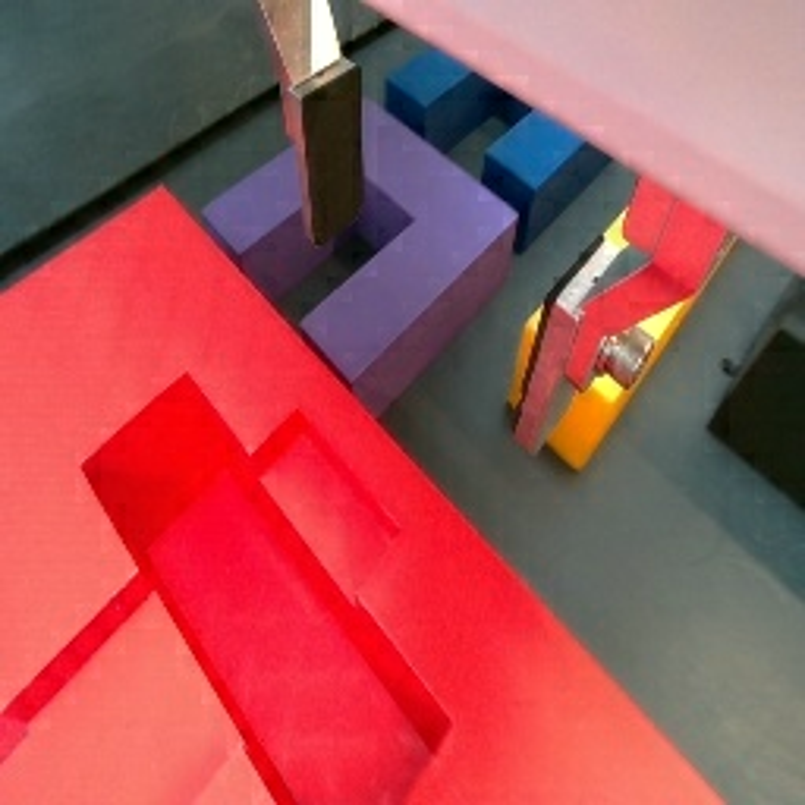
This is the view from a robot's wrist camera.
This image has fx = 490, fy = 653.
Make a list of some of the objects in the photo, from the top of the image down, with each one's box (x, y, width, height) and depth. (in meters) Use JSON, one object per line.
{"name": "blue block", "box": [387, 50, 135, 101], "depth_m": 0.262}
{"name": "purple block", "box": [204, 101, 312, 314], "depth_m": 0.208}
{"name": "blue block", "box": [481, 113, 129, 139], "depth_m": 0.231}
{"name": "red puzzle board", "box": [0, 192, 720, 613], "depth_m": 0.168}
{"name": "yellow block", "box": [509, 214, 192, 258], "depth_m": 0.173}
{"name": "black plastic part", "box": [711, 330, 94, 176], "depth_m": 0.184}

